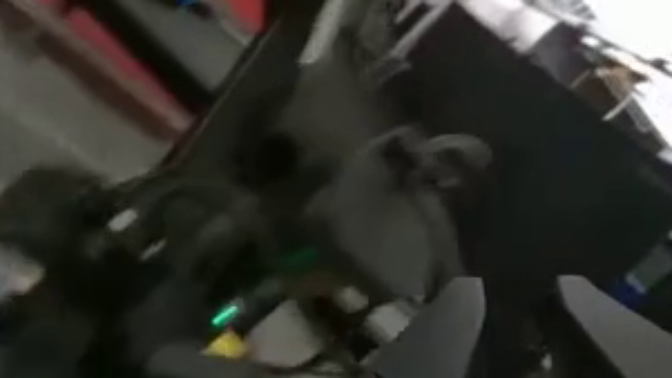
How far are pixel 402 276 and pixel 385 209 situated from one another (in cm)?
2.8

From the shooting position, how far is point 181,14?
3.518 feet

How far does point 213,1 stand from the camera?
1.258m

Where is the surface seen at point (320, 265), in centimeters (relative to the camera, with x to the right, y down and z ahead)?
(-0.5, 3.2, 30.6)

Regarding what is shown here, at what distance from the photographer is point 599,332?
80 mm

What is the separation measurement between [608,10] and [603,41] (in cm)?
19.3

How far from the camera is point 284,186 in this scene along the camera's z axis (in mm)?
342

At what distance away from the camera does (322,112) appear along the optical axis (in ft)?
1.350

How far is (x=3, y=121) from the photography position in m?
2.530

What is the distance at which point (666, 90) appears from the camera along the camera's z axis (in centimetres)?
433.0

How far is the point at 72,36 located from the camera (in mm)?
2318

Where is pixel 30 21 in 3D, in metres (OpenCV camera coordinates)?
(-0.931, -0.519, 2.391)

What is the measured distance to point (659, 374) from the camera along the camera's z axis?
0.069m

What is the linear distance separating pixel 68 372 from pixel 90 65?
2.286m

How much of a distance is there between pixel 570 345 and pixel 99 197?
22.6 centimetres

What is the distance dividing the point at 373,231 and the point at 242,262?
7.1cm

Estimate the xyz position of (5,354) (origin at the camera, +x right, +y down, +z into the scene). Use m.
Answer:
(-0.126, 0.064, 0.300)

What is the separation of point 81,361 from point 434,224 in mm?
148
